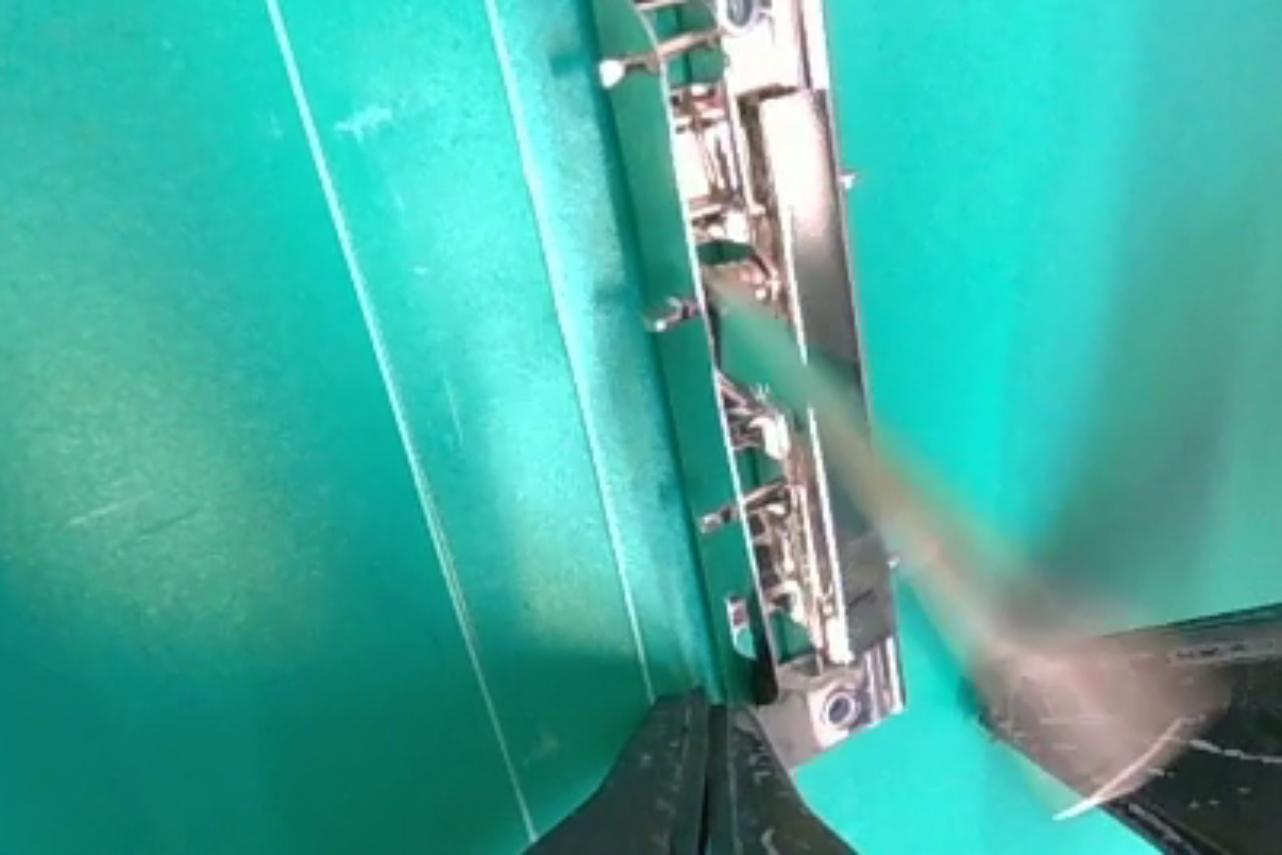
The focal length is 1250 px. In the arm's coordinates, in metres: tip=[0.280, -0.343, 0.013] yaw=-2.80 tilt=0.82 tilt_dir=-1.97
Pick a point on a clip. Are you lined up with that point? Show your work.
Clip: pixel (754, 295)
Going straight down, the gripper lands at: (701, 729)
Offset right in the image ≈ 0.003 m
Offset up in the image ≈ 0.052 m
Image right, in the arm's axes = (cos(yaw), sin(yaw)) = (cos(-2.80), sin(-2.80)) = (-0.942, -0.335)
Image up, in the arm's axes = (-sin(yaw), cos(yaw)) = (0.335, -0.942)
Move = offset right · image right + offset up · image up = 0.003 · (-0.942, -0.335) + 0.052 · (0.335, -0.942) = (0.015, -0.050) m
New position = tip + move = (0.280, -0.343) + (0.015, -0.050) = (0.295, -0.393) m
Length of the move = √(0.015² + (-0.050)²) = 0.052 m
Lined up (within 0.02 m)? 0.052 ≥ 0.02, so no
